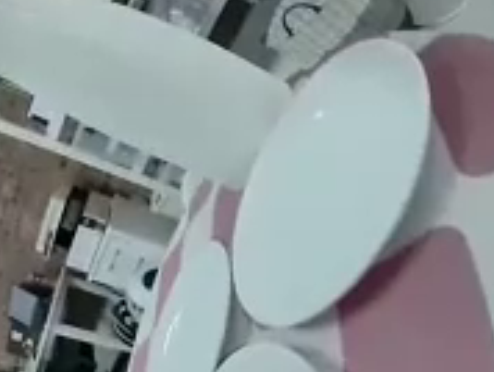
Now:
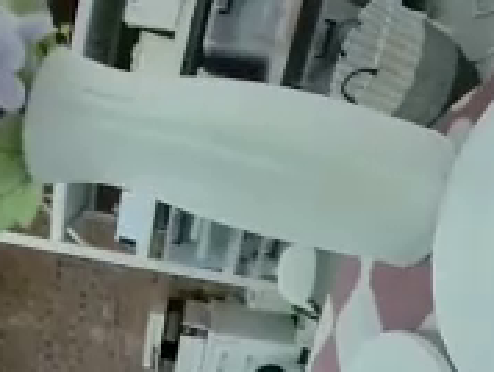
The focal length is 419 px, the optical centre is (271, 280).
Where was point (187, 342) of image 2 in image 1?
[84, 233]
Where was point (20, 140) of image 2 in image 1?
out of view
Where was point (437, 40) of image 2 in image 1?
out of view
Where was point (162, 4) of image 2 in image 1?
out of view
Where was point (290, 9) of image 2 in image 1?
out of view
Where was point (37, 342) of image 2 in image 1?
out of view
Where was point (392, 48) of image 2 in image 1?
out of view
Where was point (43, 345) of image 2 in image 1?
out of view
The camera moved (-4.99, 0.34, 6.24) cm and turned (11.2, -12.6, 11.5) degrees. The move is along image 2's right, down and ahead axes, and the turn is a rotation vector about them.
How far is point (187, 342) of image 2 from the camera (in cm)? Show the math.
Match in image 1: (84, 233)
Lens distortion: too large to triangulate
Depth ≈ 231.4 cm
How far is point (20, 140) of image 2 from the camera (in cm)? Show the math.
Match in image 1: out of view, so can't triangulate
Depth ≈ 18.8 cm
